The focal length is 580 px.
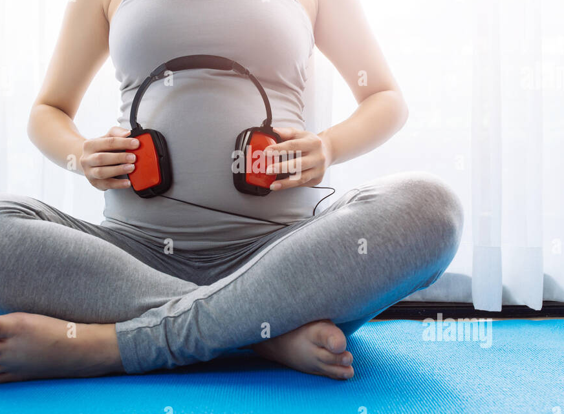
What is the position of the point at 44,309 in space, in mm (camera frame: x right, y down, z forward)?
(-289, 125, 700)

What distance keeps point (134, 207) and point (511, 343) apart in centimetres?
63

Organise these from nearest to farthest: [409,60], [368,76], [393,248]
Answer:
[393,248] → [368,76] → [409,60]

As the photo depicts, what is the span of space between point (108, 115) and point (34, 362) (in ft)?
2.07

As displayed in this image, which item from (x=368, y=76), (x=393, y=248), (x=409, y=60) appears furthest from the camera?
(x=409, y=60)

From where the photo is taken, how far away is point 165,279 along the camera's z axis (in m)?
0.74

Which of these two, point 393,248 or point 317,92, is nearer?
point 393,248

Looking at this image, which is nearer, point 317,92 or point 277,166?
point 277,166

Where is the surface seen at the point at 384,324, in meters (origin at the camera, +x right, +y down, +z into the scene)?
(0.20, 0.23, 1.12)

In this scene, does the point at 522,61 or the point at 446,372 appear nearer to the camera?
the point at 446,372

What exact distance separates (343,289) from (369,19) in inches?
28.3

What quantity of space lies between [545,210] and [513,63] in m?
0.31

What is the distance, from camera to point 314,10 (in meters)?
0.99

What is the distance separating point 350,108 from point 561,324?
58cm

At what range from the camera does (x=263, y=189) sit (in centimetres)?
80

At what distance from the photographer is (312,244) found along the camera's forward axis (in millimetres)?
677

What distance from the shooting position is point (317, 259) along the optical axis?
2.19ft

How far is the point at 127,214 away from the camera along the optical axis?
0.85 m

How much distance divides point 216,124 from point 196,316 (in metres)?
0.29

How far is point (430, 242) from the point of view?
70cm

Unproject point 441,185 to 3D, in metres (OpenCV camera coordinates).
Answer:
(0.20, -0.03, 0.74)

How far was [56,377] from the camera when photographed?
0.69 meters

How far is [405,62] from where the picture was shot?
1193mm
